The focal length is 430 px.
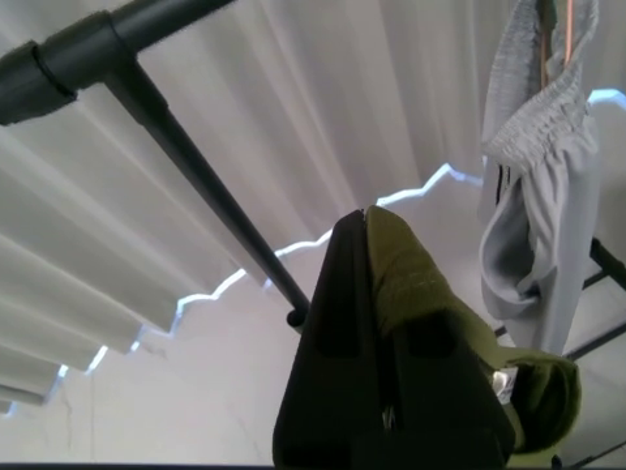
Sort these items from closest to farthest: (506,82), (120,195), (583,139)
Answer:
(583,139) < (506,82) < (120,195)

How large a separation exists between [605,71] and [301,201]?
1.113 metres

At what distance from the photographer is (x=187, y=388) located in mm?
1389

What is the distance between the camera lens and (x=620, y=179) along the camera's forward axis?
128.4cm

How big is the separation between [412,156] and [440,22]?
1.483 feet

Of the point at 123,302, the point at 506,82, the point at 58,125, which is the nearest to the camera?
the point at 506,82

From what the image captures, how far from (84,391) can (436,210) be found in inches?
54.82

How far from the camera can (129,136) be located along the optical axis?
101.7 cm

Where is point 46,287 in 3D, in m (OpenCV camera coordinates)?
(-0.757, 0.150, 1.221)

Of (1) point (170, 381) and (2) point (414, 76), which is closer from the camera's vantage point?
(2) point (414, 76)

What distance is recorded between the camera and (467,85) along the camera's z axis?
117.7cm

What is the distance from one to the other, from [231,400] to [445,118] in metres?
1.102

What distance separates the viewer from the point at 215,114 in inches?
41.84

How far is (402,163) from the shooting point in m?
1.413

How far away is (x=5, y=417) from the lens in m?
1.559

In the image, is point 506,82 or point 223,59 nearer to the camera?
point 506,82

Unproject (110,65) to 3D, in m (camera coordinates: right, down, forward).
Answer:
(-0.112, -0.094, 0.238)

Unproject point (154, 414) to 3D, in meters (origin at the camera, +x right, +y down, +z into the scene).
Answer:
(-0.510, 0.580, 1.375)

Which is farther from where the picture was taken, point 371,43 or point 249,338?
point 249,338

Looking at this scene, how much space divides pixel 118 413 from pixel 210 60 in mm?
1166

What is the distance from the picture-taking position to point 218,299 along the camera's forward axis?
5.092 feet

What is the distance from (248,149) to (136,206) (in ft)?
1.131

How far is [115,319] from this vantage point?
1434mm
